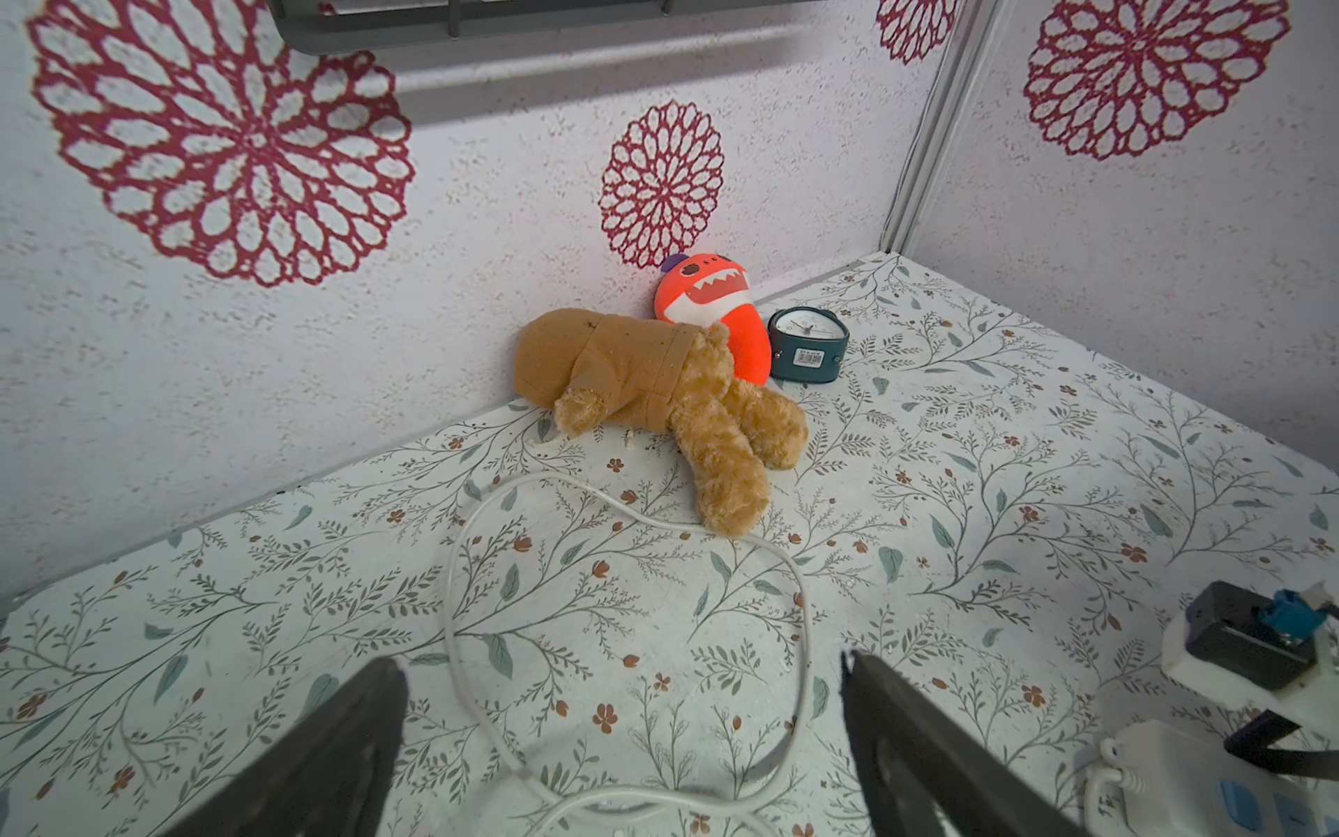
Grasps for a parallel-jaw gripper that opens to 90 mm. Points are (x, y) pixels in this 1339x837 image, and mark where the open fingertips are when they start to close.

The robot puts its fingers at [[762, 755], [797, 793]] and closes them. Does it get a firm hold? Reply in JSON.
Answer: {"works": true}

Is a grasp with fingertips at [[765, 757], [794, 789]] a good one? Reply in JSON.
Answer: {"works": true}

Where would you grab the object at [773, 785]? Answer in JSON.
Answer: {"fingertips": [[756, 753], [799, 800]]}

